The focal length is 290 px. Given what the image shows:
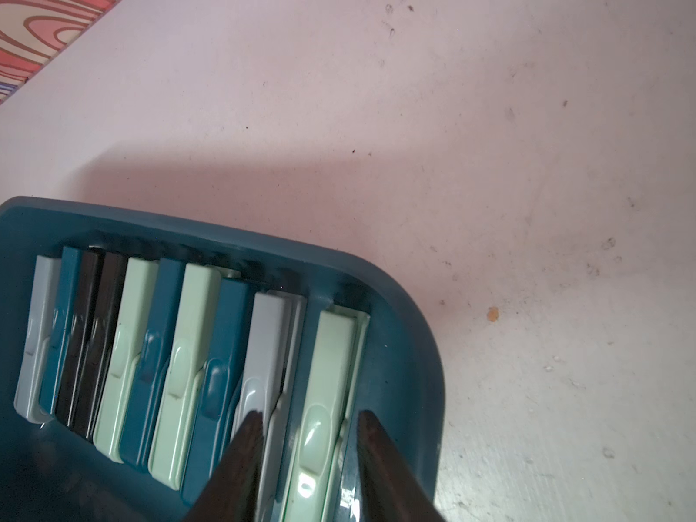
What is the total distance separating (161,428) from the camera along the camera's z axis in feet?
0.599

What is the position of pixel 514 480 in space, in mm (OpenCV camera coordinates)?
(87, 109, 169)

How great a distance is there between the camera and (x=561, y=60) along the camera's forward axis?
0.184 metres

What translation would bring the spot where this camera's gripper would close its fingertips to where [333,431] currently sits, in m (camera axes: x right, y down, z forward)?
(0.003, 0.038, 0.069)

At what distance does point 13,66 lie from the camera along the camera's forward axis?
32.1 centimetres

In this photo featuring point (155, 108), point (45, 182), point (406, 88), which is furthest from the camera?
point (45, 182)

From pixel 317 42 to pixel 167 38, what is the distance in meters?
0.163

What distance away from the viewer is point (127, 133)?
26.2cm

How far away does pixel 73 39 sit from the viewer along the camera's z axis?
319 mm

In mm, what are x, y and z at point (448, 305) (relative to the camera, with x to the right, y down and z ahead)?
(58, 25, 184)

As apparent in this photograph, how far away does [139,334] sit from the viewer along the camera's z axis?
19.8cm

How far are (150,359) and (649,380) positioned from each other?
0.939 ft

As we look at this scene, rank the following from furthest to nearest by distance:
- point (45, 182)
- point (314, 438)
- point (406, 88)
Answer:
1. point (45, 182)
2. point (406, 88)
3. point (314, 438)

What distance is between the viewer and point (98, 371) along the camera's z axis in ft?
0.664

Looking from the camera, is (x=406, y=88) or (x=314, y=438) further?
(x=406, y=88)

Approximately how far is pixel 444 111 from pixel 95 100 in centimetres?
35.0

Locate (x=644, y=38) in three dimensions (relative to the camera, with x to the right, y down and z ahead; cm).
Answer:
(15.3, -10.9, 17.6)

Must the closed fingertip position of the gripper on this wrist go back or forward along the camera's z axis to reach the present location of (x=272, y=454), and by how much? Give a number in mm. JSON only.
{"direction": "forward", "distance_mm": 81}

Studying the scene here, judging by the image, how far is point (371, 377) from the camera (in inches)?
7.48

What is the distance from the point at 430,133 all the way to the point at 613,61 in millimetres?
94

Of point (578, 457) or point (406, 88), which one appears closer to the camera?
point (578, 457)

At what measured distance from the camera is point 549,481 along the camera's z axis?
166 millimetres

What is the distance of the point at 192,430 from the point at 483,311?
196 mm

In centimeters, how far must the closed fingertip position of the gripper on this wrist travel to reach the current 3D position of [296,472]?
9.6

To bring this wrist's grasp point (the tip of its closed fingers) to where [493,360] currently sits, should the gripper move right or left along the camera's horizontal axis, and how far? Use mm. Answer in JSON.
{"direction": "right", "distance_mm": 92}

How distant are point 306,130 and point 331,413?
17.9cm

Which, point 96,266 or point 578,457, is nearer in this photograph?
point 578,457
